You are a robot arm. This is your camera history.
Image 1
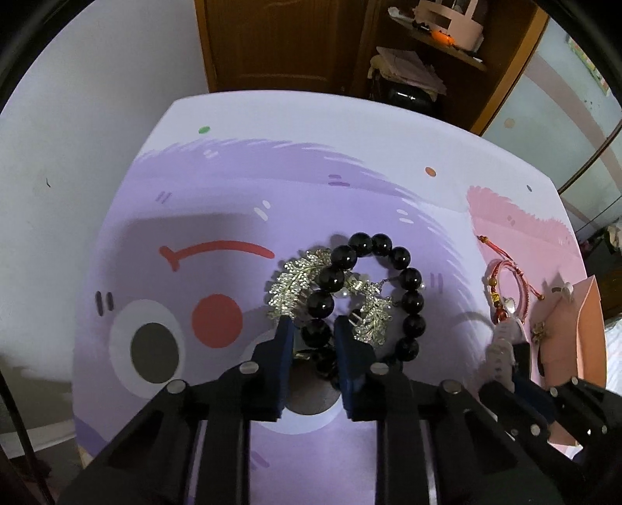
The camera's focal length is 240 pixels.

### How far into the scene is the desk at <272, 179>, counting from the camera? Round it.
roughly 0.18 meters

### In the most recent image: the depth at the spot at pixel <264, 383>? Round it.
roughly 0.07 meters

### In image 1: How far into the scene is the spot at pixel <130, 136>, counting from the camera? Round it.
roughly 0.61 meters

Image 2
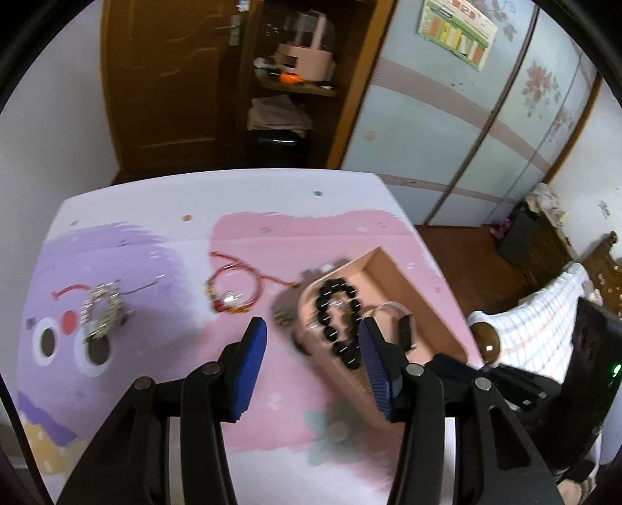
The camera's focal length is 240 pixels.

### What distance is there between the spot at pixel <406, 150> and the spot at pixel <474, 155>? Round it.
roughly 0.51 meters

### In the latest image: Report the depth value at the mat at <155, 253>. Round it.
roughly 0.27 meters

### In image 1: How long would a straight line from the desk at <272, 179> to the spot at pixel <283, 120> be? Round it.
roughly 0.08 meters

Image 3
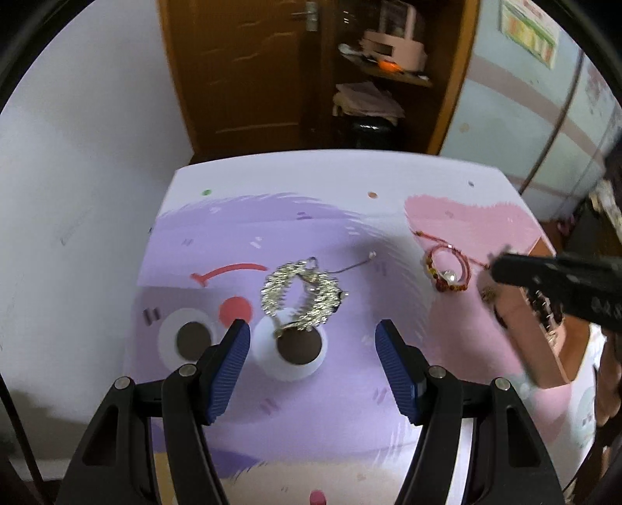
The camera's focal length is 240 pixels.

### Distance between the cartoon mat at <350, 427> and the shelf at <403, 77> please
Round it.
roughly 0.98 meters

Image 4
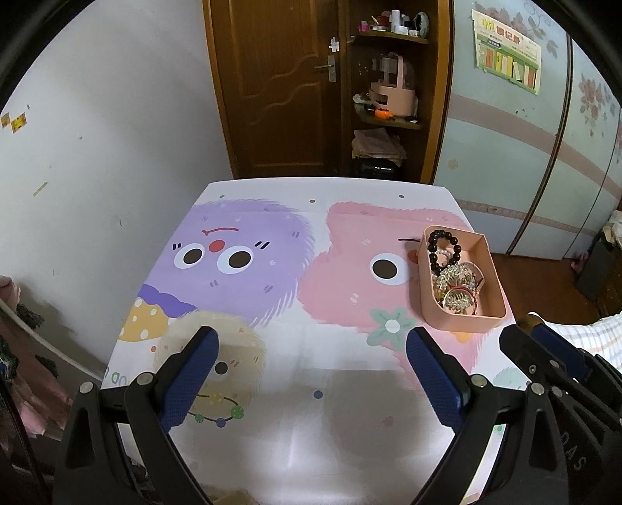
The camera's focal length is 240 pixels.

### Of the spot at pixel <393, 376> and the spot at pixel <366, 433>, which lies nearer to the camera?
the spot at pixel <366, 433>

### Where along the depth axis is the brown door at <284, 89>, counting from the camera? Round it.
roughly 1.28 meters

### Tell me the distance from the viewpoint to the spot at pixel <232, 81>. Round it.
roughly 1.23 meters

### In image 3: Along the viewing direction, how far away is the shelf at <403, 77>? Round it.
roughly 0.62 meters

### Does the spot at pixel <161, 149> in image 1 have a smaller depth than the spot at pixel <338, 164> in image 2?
yes

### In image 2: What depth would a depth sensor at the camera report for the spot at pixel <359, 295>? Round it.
roughly 0.29 meters

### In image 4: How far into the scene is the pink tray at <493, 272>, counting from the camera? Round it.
roughly 0.30 meters

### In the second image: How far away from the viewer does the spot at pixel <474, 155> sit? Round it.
roughly 1.02 meters

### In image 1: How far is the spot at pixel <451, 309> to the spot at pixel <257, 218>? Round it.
roughly 0.16 meters

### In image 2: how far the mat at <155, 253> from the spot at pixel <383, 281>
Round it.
roughly 0.30 meters

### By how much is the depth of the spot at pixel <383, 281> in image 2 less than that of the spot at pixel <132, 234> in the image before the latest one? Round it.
0.51 meters

